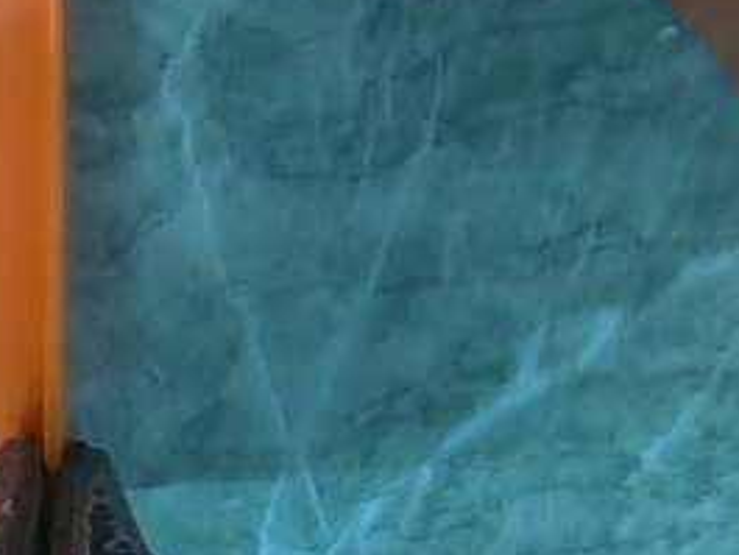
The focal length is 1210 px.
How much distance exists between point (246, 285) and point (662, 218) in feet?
0.159

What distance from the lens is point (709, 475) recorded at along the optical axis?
0.164 metres

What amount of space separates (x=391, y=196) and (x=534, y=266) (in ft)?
0.064

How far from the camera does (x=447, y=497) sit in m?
0.159

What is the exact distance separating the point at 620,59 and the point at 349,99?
0.030 meters

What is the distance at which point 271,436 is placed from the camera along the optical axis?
152 mm

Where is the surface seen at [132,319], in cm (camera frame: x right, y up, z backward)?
(-2.9, -0.5, -14.3)

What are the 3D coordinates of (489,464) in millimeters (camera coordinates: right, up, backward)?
(14, -24, -158)

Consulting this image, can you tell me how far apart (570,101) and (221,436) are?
2.23 inches

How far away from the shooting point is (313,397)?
151mm

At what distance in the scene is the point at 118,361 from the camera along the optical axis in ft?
0.473

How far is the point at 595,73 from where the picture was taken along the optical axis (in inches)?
5.58

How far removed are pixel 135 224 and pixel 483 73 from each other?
0.042 m

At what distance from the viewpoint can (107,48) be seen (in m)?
0.131

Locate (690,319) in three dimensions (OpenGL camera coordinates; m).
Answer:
(0.037, -0.005, -0.155)

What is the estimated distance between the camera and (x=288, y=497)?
15.5cm

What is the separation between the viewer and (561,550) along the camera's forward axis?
0.165m

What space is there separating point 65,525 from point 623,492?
0.081 m
